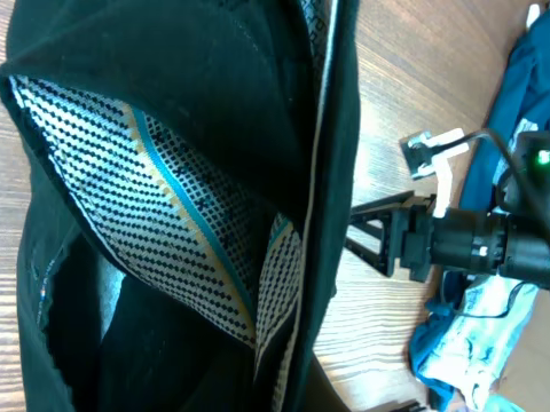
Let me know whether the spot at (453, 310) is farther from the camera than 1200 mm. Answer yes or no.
no

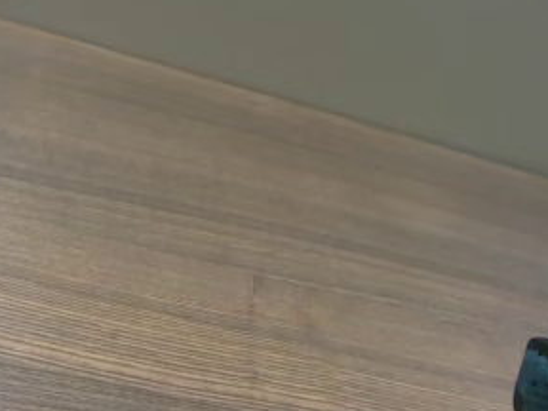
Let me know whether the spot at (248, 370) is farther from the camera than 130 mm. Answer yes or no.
yes

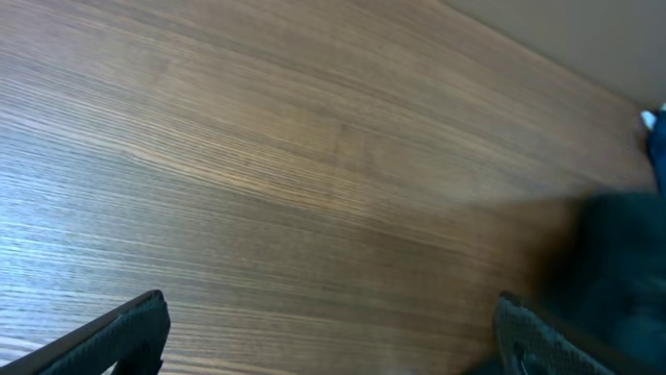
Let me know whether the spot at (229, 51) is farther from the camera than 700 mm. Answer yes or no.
no

